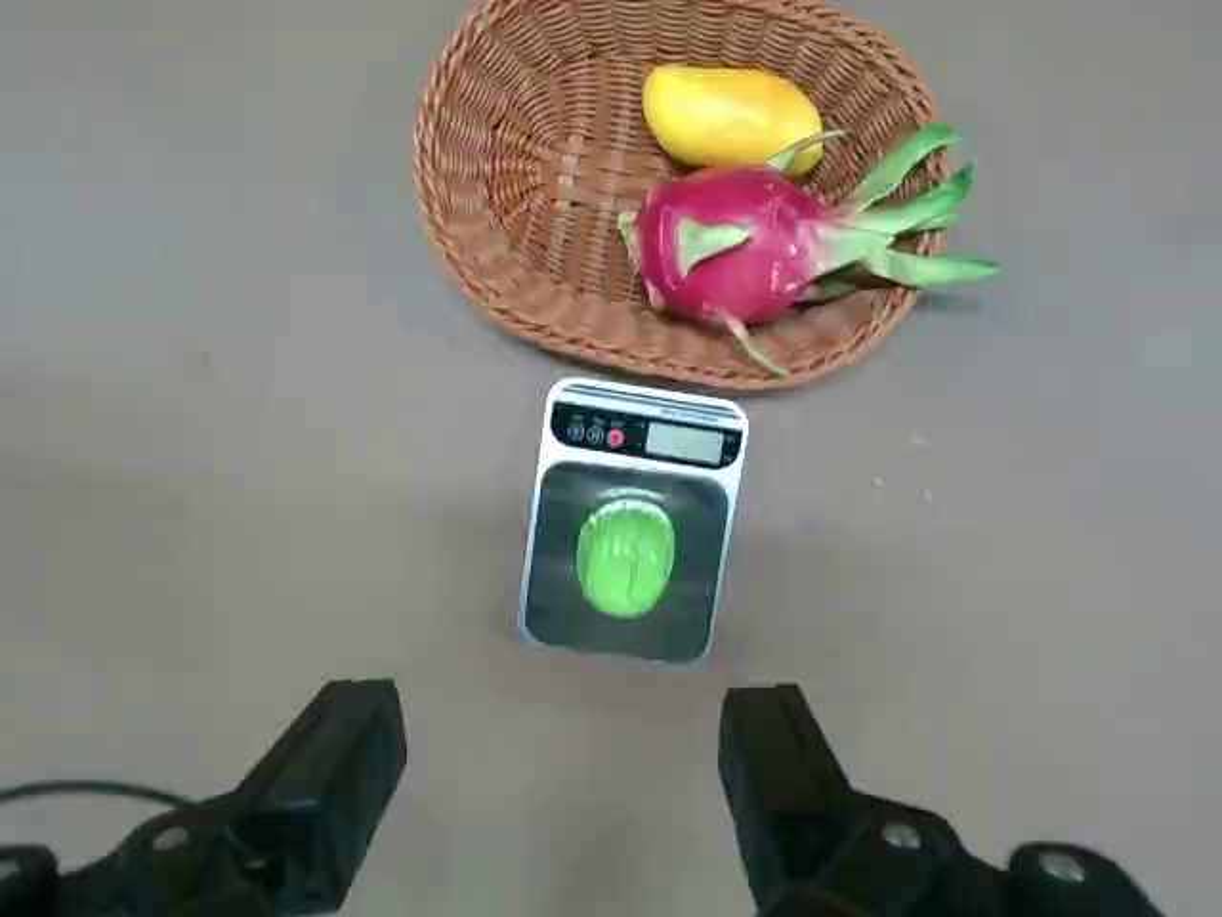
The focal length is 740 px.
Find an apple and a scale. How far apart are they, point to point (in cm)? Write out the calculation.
Apple: pixel (625, 553), depth: about 46.8 cm
Scale: pixel (646, 436), depth: about 53.9 cm
Offset in the image plane: about 7.8 cm
Depth offset = 53.9 - 46.8 = 7.1 cm
Distance = sqrt(offset in the image plane^2 + depth offset^2) = sqrt(7.8^2 + 7.1^2) = 10.5 cm
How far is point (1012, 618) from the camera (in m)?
0.571
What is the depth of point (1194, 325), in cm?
53.6
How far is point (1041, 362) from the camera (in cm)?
54.3
